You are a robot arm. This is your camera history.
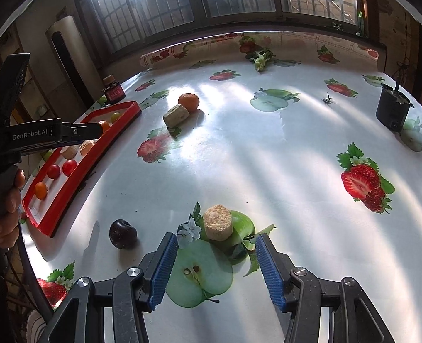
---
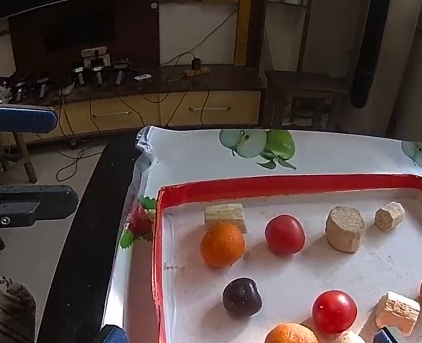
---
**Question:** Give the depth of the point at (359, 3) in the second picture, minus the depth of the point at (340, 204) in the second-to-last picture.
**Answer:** 61.3 in.

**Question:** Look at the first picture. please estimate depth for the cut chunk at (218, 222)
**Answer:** Approx. 5.1 in.

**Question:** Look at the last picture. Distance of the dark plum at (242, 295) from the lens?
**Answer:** Approx. 8.1 in.

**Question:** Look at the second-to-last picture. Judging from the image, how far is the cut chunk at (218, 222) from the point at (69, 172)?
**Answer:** Approx. 11.3 in.

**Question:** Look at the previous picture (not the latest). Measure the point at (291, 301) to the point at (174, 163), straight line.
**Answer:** Approx. 7.3 in.

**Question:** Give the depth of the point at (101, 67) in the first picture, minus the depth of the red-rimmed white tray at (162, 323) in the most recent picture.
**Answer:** 56.0 in.

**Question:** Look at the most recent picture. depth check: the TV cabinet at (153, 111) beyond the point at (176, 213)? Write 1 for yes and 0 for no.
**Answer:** 1

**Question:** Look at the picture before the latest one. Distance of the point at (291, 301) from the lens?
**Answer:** Approx. 2.2 in.

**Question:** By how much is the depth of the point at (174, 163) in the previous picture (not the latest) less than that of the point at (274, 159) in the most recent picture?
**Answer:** 6.6 in.

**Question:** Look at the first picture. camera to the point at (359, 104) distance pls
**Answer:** Approx. 9.1 in.

